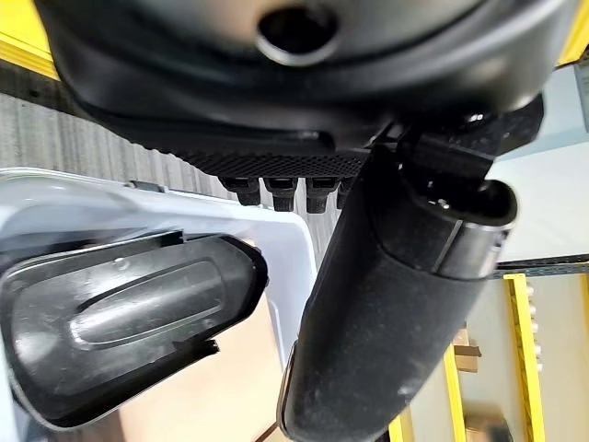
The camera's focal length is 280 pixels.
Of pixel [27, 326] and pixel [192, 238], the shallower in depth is pixel [27, 326].
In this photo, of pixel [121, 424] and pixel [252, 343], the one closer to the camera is pixel [121, 424].
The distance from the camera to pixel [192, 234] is 354 millimetres.
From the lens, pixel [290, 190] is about 147 millimetres away.
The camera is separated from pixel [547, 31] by 45 millimetres.
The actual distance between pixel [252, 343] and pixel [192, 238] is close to 182 millimetres.
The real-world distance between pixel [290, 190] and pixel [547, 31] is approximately 113 millimetres.
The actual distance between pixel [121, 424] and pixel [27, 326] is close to 125 millimetres.
